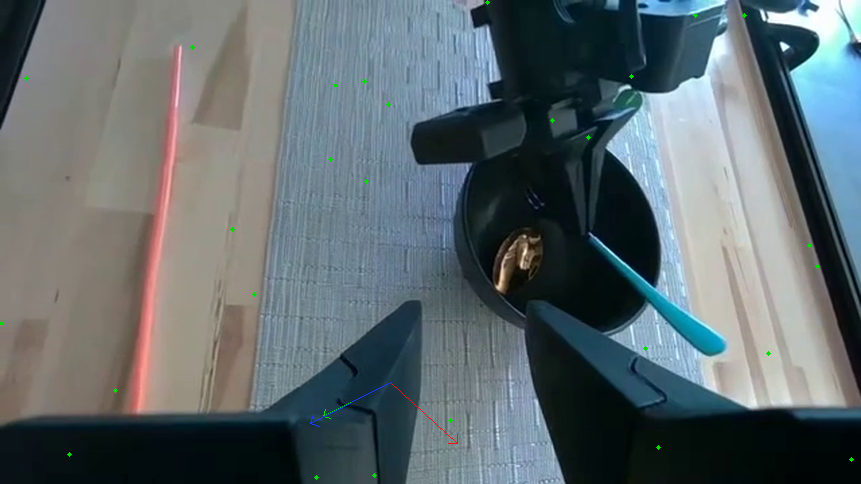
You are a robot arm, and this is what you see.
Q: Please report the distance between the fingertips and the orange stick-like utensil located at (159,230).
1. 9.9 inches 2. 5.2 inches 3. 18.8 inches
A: 1. 9.9 inches
